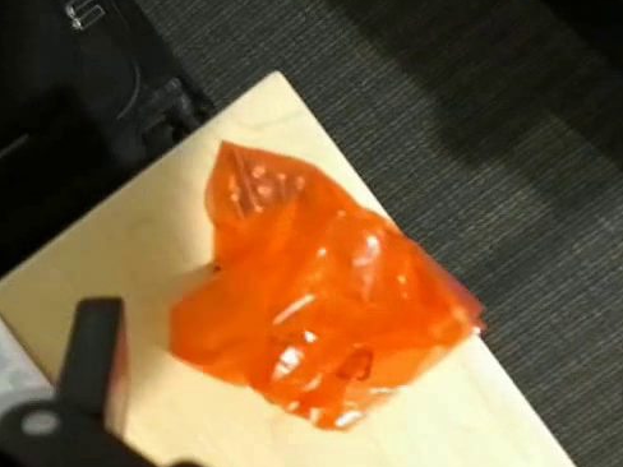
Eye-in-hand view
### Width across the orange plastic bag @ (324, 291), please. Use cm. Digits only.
12

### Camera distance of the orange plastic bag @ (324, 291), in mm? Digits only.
416

